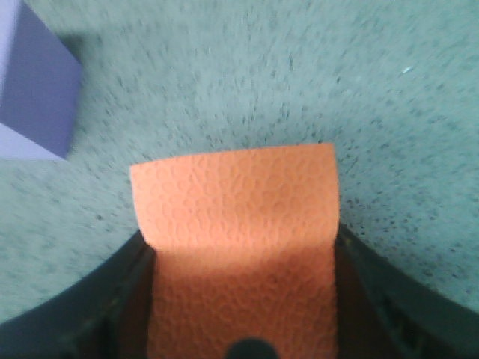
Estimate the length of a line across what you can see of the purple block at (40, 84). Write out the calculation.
Real size ≈ 7.3 cm
Opposite edges: (40, 21), (40, 158)
Apparent size = 158 - 21 = 137 px
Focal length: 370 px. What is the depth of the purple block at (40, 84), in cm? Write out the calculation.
Depth = focal length × real size / apparent size = 370 × 7.3 / 137 = 19.7 cm
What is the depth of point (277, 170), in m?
0.103
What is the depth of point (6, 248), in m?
0.203
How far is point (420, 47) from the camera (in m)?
0.214
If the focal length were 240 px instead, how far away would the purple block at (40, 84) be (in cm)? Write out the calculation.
Depth = focal length × real size / apparent size = 240 × 7.3 / 137 = 12.8 cm
